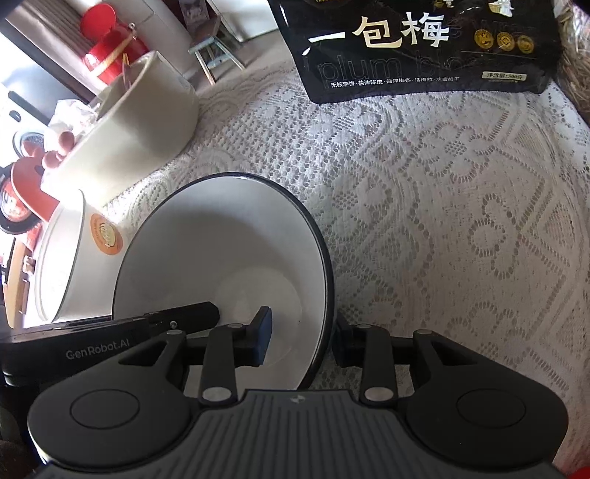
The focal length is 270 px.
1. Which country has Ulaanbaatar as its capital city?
Mongolia
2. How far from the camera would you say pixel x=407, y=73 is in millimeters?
178 mm
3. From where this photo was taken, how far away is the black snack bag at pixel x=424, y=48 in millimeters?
155 mm
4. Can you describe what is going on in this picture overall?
A black robotic gripper is holding the rim of a white bowl with a dark edge above a table covered in a pale cloth. A black packet with Chinese writing lies at the top, and white containers stand on the left. Part of a room with a small stool is visible beyond the table.
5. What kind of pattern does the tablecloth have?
A lacy, openwork floral pattern
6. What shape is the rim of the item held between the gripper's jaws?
Its rim is round, looking like an oval from this angle.
